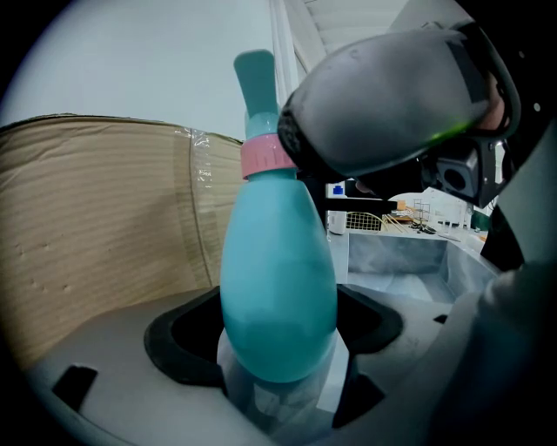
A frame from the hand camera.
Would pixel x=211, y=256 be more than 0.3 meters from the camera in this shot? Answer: no
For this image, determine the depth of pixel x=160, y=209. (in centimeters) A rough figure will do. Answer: I'd estimate 10 centimeters.
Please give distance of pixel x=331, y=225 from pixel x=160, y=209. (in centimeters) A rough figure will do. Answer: 41 centimeters
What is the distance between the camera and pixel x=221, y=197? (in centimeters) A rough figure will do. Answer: Pixel x=221, y=197 sits about 16 centimeters away.
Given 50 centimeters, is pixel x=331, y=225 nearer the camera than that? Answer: yes
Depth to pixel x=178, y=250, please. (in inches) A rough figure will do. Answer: 5 inches or so.
